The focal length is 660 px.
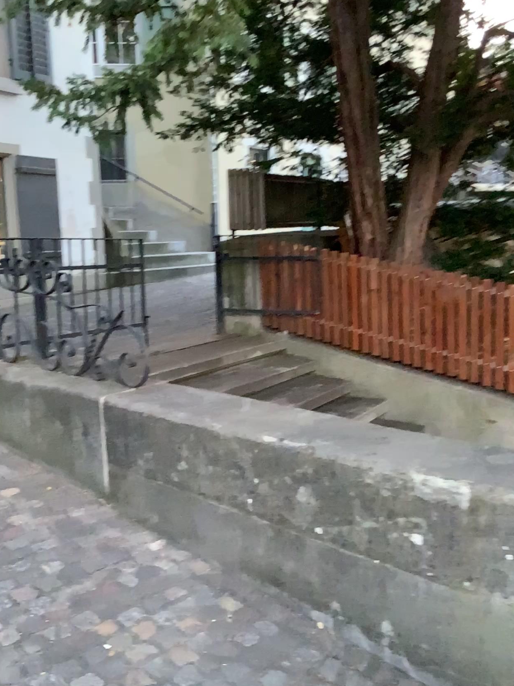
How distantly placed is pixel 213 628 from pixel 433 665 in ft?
2.51

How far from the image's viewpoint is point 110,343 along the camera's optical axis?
354 cm

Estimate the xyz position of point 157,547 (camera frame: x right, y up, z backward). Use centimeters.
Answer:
(-44, -90, -293)

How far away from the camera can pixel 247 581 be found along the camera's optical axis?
8.82 ft

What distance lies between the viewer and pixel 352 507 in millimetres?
2317

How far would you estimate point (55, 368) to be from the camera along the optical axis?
383 cm

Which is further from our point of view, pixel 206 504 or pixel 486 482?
pixel 206 504

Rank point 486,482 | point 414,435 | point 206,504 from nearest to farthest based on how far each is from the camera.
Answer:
point 486,482, point 414,435, point 206,504

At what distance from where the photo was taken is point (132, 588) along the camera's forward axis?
2.62 m

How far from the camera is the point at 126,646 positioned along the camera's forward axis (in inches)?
89.8

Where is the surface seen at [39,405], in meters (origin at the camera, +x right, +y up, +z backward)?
(-1.21, -0.35, -3.68)

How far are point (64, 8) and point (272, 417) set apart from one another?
1.94 meters

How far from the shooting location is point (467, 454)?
223 centimetres

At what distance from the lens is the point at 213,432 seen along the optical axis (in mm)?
2738

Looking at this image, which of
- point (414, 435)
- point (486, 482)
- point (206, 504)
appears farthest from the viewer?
point (206, 504)

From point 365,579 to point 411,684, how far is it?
346mm

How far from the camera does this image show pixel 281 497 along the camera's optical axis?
2.54 m

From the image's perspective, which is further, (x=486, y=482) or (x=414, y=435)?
(x=414, y=435)

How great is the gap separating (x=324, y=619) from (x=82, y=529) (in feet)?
4.03

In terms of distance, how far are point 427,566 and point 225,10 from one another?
1783 millimetres

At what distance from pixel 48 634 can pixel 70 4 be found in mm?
2492

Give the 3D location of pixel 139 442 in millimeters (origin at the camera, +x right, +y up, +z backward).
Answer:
(-559, -469, -3123)
